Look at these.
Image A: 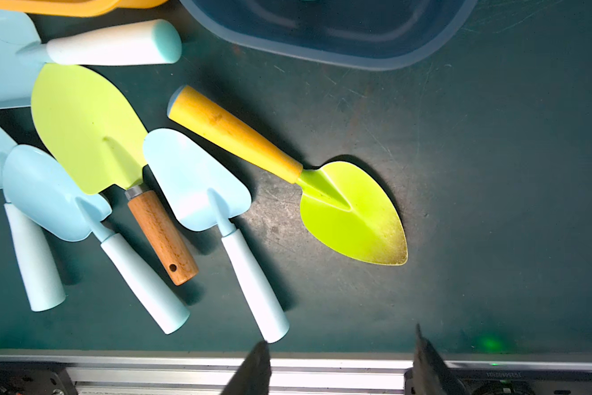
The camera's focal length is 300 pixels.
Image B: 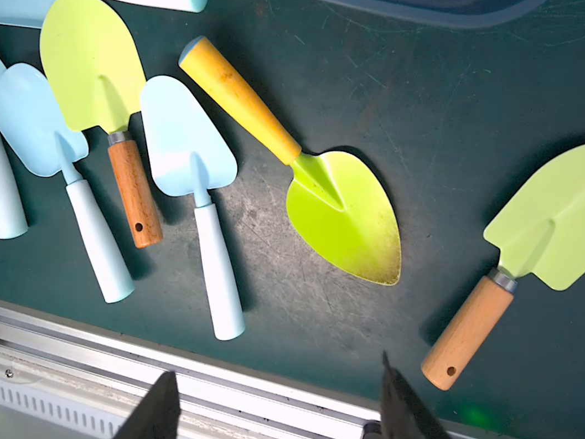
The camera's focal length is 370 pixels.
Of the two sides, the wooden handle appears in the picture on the right.
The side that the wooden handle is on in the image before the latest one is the left.
